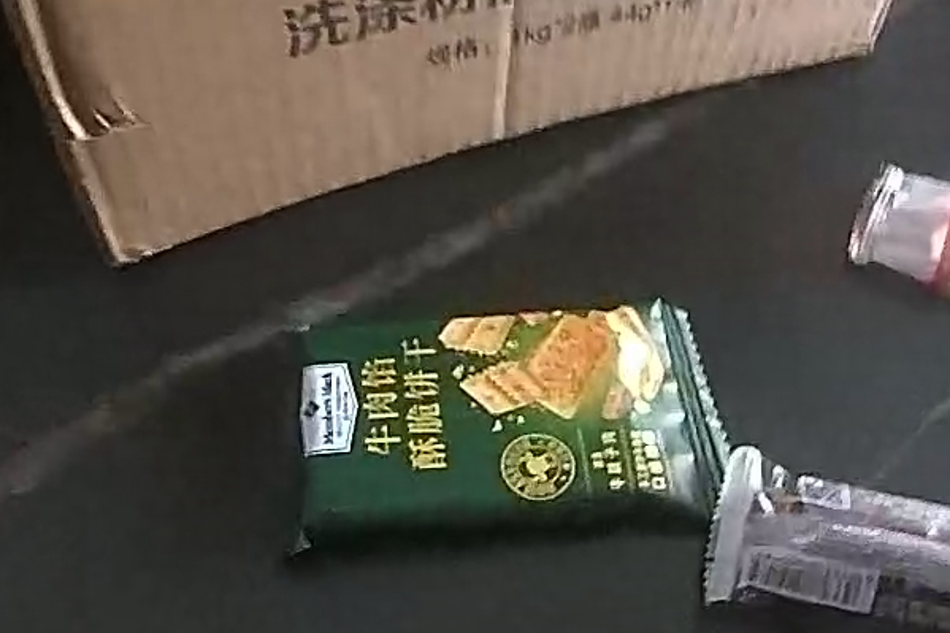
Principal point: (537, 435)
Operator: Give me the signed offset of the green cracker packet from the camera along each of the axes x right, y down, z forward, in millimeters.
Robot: (-7, -4, 189)
